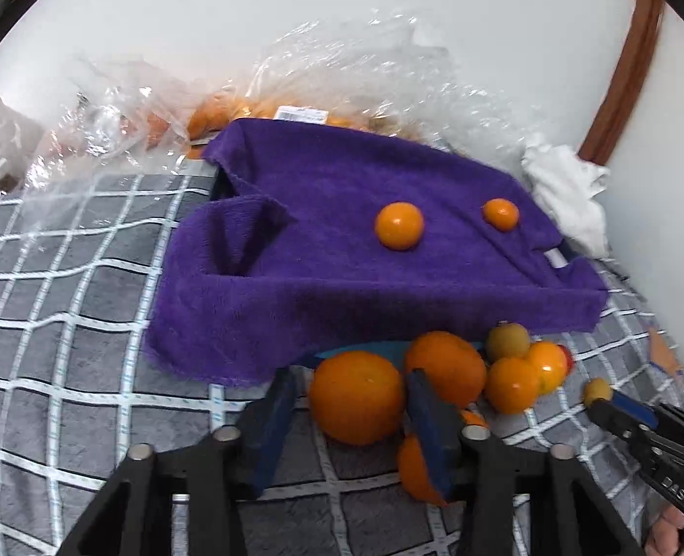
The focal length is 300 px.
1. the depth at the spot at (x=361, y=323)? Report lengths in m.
0.136 m
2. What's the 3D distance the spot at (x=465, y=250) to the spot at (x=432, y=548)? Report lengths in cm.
21.1 cm
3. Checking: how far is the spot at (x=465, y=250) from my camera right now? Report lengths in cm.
23.2 cm
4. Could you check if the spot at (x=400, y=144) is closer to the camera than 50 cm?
Yes
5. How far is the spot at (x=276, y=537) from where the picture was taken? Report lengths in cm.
7.7 cm
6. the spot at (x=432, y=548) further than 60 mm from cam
Yes
